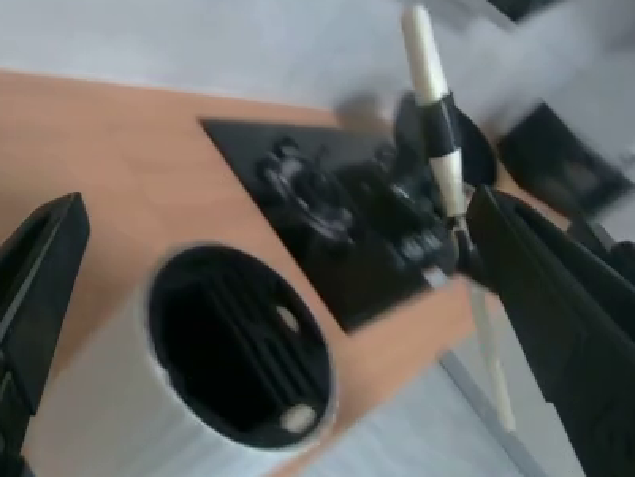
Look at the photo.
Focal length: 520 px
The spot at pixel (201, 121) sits 763 millimetres from the camera.
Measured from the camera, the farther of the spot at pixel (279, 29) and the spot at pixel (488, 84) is the spot at pixel (488, 84).
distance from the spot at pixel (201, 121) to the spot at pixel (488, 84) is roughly 998 millimetres
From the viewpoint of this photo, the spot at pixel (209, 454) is 263 millimetres away.
